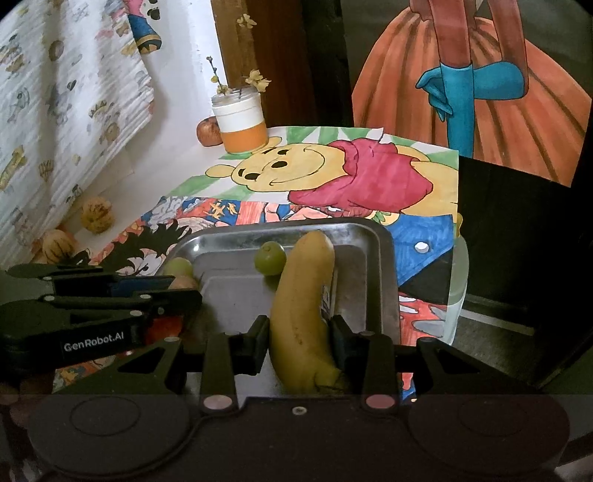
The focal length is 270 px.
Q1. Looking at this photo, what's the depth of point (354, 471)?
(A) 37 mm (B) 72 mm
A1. (A) 37 mm

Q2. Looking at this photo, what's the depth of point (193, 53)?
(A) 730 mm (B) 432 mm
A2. (B) 432 mm

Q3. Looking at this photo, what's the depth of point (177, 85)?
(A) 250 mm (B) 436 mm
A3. (B) 436 mm

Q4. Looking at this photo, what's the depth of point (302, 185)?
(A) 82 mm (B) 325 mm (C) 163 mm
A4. (B) 325 mm

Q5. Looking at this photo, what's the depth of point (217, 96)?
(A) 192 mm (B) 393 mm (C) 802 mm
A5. (B) 393 mm

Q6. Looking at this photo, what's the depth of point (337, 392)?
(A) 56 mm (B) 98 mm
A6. (B) 98 mm

